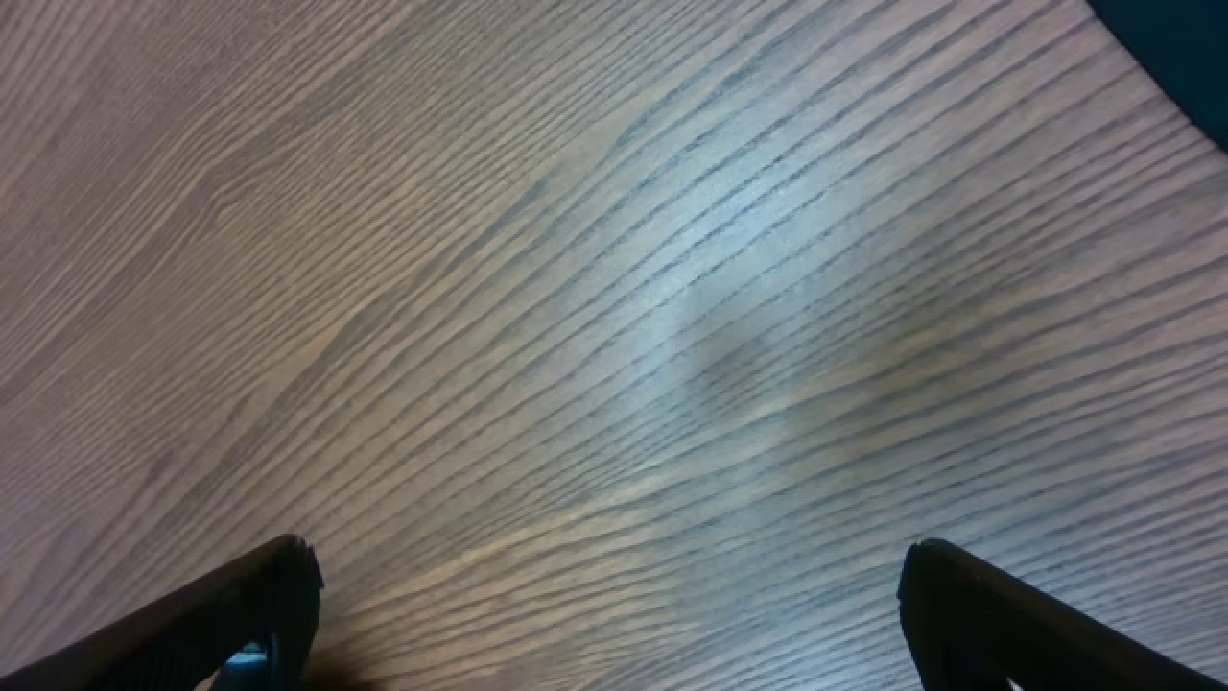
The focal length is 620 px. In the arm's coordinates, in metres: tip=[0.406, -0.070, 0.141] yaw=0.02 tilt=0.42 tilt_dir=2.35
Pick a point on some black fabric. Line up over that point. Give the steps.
Black fabric: pixel (1182, 66)
Spot straight below the gripper: (725, 386)
Error right in the picture ≈ 0.130 m
Error up in the picture ≈ 0.103 m
Picture right, in the arm's axes = (cos(yaw), sin(yaw)) = (cos(0.02), sin(0.02)) = (1.000, 0.020)
Picture up, in the arm's axes = (-sin(yaw), cos(yaw)) = (-0.020, 1.000)
Move = error right * picture right + error up * picture up = 0.130 * (1.000, 0.020) + 0.103 * (-0.020, 1.000) = (0.128, 0.106) m
New position = tip + move = (0.406, -0.070) + (0.128, 0.106) = (0.534, 0.036) m
Distance to move = sqrt(0.128^2 + 0.106^2) = 0.166 m
Already lined up (within 0.02 m)? 0.166 >= 0.02, so no
